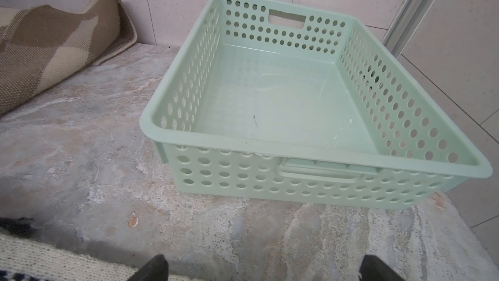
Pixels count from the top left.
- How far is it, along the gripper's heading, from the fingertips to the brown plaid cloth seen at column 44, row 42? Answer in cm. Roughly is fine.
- 23 centimeters
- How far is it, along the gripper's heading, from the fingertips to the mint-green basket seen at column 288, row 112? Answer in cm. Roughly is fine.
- 21 centimeters
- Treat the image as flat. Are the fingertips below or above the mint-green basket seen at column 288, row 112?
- Below
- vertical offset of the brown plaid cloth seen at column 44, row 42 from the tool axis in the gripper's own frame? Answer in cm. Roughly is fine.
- Up 8 centimeters
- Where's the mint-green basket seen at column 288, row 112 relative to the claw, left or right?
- Right
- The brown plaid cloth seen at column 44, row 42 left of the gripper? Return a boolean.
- True
